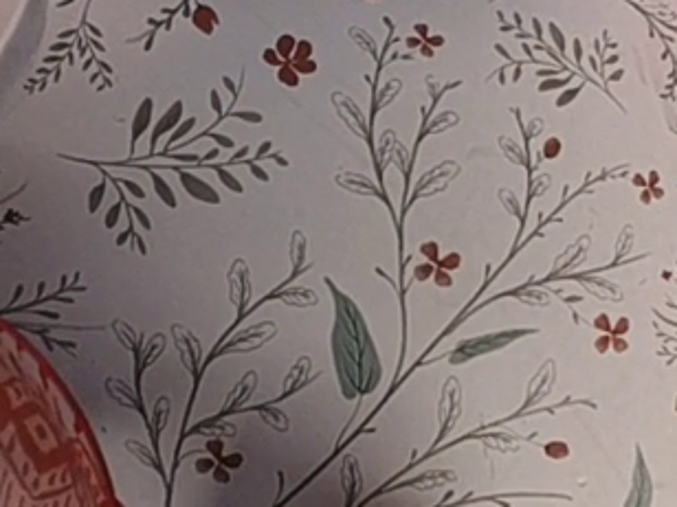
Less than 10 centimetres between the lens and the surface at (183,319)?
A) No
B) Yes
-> A) No
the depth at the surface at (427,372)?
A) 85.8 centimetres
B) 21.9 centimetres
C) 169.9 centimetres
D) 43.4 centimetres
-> B) 21.9 centimetres
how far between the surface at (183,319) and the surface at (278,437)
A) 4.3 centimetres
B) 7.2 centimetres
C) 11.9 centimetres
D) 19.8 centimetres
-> A) 4.3 centimetres
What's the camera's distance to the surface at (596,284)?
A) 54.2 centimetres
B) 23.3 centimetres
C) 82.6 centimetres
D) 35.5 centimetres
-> B) 23.3 centimetres
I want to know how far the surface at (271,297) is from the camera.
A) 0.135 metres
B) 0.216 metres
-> B) 0.216 metres
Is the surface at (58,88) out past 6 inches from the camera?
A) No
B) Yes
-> B) Yes
